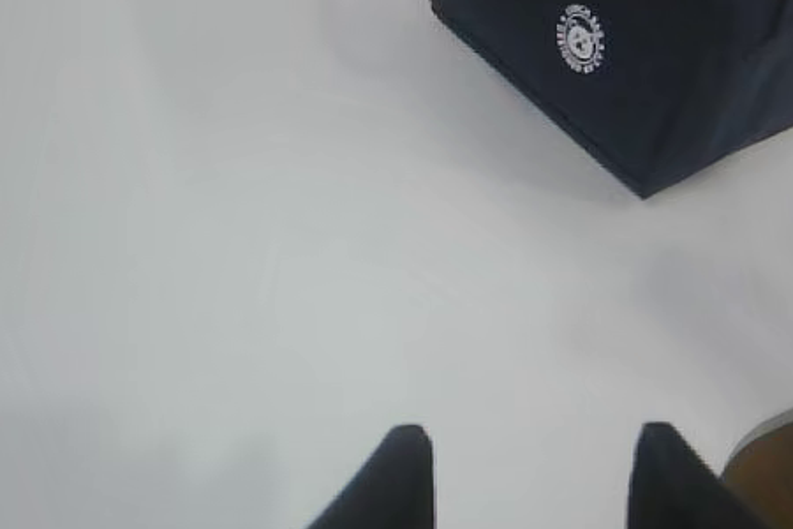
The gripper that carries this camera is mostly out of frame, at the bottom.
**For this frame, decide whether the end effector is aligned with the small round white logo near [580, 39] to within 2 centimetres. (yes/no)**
No

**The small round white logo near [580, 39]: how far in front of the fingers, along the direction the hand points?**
About 35.0 centimetres

